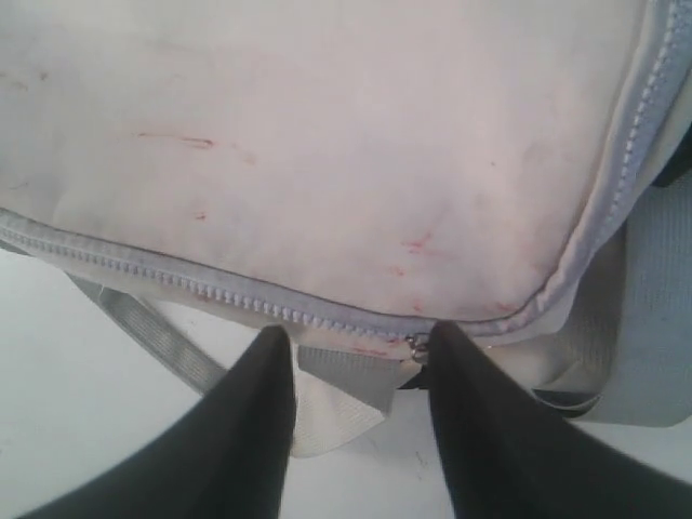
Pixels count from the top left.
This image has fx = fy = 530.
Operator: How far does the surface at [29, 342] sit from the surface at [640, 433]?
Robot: 396 mm.
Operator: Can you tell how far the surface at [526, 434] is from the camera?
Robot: 74 mm.
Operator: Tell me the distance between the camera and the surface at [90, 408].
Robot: 374 mm.
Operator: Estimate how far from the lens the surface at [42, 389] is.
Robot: 391 mm.
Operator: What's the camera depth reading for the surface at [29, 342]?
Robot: 395 mm.
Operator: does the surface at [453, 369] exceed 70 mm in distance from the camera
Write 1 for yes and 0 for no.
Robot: 1
